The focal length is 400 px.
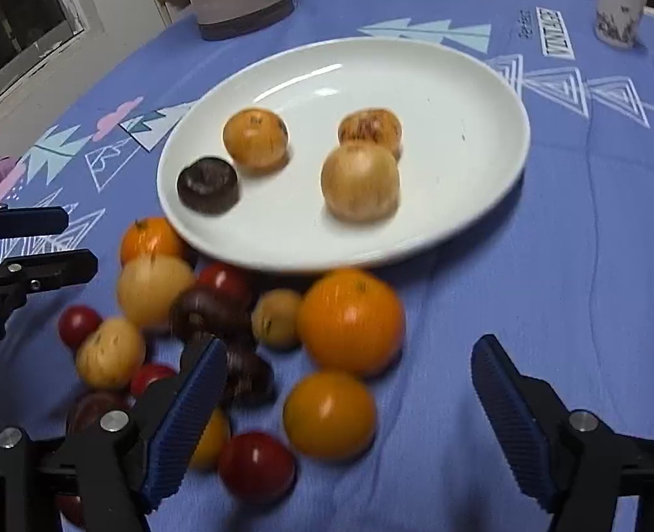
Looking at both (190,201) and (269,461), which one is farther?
(190,201)

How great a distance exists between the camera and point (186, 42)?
53.6cm

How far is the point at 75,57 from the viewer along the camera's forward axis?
3.538 feet

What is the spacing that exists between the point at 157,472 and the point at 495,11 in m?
0.567

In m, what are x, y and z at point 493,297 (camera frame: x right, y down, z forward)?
(0.084, 0.017, 0.188)

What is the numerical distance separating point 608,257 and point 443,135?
0.463ft

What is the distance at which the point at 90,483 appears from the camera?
0.188 feet

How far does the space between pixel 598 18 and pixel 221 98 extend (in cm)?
43.9

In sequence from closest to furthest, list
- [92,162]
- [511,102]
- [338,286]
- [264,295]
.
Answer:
1. [338,286]
2. [264,295]
3. [511,102]
4. [92,162]

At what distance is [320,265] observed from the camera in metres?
0.179

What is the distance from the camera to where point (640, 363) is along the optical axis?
5.73 inches

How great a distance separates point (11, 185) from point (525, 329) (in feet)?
1.840

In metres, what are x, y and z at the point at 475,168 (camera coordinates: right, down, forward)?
(0.093, -0.060, 0.231)

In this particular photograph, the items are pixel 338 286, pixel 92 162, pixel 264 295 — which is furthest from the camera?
pixel 92 162

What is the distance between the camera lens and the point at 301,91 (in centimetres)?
32.5

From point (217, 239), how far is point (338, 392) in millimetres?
128

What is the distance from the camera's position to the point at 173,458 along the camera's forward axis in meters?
0.077

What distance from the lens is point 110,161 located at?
14.02 inches

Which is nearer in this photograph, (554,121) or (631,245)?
(631,245)

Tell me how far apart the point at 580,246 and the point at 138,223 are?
260 mm

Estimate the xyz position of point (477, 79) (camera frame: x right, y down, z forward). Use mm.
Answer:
(115, -142, 264)

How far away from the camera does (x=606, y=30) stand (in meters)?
0.317
